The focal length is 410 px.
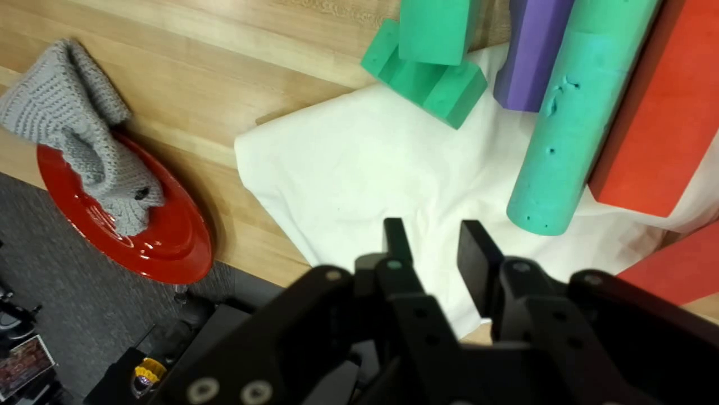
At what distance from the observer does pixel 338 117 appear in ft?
1.084

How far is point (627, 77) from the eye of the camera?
19.9 cm

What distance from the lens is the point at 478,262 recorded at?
14.6cm

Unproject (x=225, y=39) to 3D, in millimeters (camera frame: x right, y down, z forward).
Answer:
(-115, -141, 354)

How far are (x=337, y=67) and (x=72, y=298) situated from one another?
3727 mm

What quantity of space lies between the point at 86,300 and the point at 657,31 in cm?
377.6

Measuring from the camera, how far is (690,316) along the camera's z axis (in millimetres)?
104

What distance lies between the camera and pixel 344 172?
1.157ft

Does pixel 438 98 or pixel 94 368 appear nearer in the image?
pixel 438 98

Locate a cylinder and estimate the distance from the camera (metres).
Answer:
[561,147], 0.218 metres

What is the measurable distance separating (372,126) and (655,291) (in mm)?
238

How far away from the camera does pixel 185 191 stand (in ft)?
1.478

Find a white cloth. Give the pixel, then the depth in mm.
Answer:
(348, 174), 352 mm

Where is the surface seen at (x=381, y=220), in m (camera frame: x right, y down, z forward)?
(0.019, 0.016, 0.365)

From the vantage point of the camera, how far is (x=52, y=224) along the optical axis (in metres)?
2.637

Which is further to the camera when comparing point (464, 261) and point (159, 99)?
point (159, 99)

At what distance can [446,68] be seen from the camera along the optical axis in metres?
0.254

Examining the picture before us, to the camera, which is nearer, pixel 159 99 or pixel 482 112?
pixel 482 112

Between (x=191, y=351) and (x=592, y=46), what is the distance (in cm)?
238.1
